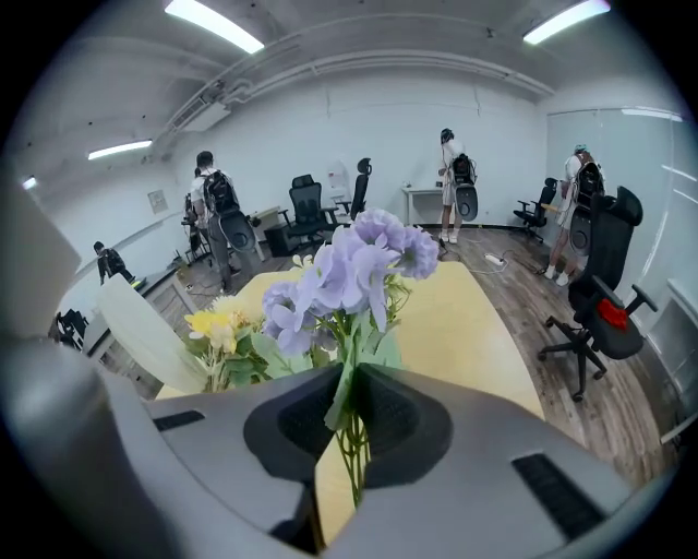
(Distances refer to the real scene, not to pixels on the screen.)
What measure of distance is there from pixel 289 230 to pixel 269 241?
1.746 ft

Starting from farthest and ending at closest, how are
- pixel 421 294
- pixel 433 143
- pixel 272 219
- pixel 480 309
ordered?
pixel 272 219 → pixel 433 143 → pixel 421 294 → pixel 480 309

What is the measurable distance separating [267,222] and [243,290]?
3.72m

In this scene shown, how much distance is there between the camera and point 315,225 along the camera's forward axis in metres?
2.51

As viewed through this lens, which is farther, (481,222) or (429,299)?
(481,222)

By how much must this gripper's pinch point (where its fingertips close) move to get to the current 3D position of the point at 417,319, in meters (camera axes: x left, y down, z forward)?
(-0.129, 0.019, 0.190)

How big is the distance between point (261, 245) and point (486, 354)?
4375 mm

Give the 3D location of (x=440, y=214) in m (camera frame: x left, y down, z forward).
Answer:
(-1.755, -1.341, 2.966)

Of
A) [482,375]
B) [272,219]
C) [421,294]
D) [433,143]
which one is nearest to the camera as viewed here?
[482,375]

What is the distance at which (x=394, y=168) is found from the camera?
263.8cm

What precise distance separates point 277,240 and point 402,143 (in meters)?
2.83

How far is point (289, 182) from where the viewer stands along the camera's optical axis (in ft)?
9.77

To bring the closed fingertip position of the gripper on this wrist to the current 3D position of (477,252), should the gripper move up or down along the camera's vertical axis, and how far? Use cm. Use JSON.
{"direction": "up", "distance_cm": 47.5}

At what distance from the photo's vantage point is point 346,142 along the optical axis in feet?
8.15

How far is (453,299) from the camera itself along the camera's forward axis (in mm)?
315

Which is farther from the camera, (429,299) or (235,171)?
(235,171)

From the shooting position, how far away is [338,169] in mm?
2648

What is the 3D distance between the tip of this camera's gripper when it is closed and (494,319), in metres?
0.31

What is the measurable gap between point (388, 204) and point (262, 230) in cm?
293.4

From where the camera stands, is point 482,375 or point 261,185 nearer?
point 482,375

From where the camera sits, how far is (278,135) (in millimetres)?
2468

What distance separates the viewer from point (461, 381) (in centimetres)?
18.7

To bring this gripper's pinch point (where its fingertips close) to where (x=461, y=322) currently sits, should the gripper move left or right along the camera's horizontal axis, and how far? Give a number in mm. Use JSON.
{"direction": "right", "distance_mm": 207}

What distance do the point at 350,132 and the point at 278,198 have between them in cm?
194.9

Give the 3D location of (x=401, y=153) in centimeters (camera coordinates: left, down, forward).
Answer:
(-88.5, -229.5, 247.3)

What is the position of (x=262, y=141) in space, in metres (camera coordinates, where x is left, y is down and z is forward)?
(1.833, -2.849, 2.525)

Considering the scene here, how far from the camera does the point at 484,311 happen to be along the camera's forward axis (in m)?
0.27
